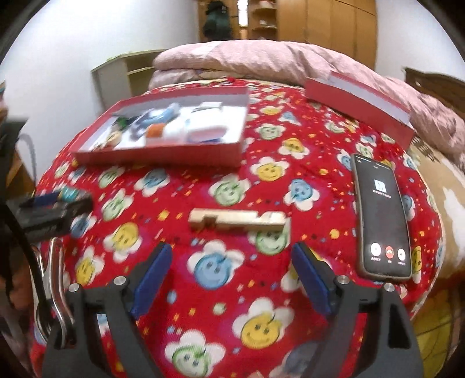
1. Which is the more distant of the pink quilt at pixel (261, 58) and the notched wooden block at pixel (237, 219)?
the pink quilt
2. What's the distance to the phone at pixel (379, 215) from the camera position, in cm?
about 14.1 cm
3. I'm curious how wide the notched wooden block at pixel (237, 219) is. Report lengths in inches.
about 0.6 in
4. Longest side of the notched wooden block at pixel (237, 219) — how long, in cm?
about 7.8 cm
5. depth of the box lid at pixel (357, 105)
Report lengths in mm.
about 269 mm
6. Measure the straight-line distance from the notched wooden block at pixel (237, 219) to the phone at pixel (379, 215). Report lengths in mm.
about 152 mm
